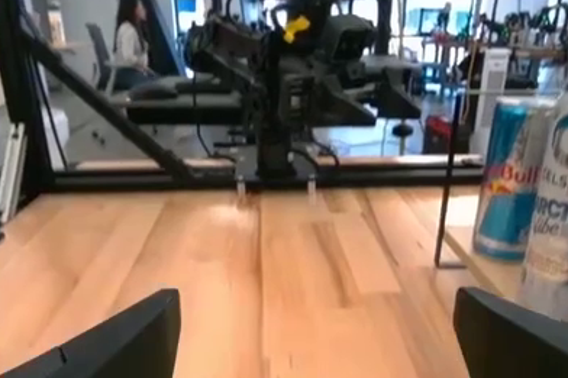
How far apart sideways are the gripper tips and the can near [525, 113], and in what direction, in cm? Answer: 17.9 cm to the right
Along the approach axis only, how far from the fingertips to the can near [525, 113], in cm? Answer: approx. 27.1 cm
